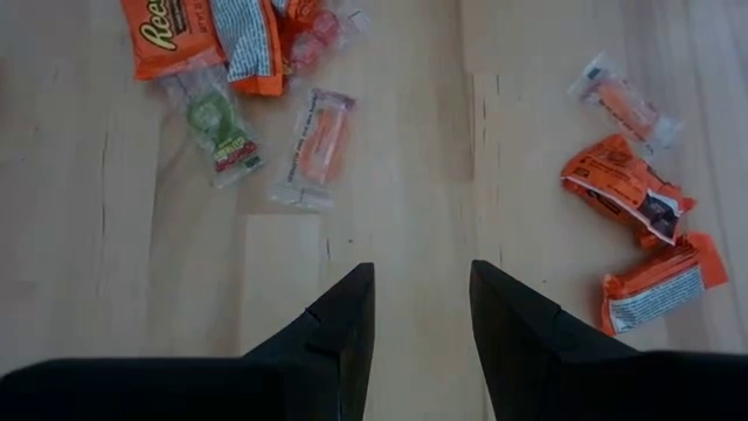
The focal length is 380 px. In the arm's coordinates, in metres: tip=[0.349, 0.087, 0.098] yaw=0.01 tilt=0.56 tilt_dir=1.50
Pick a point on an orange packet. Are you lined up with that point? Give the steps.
Orange packet: pixel (684, 270)
Spot straight below the gripper: (386, 282)
Offset right in the picture ≈ 0.168 m
Offset up in the picture ≈ 0.006 m
Picture right, in the arm's axes = (cos(yaw), sin(yaw)) = (cos(0.01), sin(0.01)) = (1.000, 0.010)
Picture up, in the arm's axes = (-sin(yaw), cos(yaw)) = (-0.010, 1.000)
Move = offset right × picture right + offset up × picture up = 0.168 × (1.000, 0.010) + 0.006 × (-0.010, 1.000) = (0.168, 0.008) m
Goal = tip + move = (0.349, 0.087) + (0.168, 0.008) = (0.517, 0.095) m
Length of the move = √(0.168² + 0.008²) = 0.168 m
Lined up (within 0.02 m)? 0.168 ≥ 0.02, so no
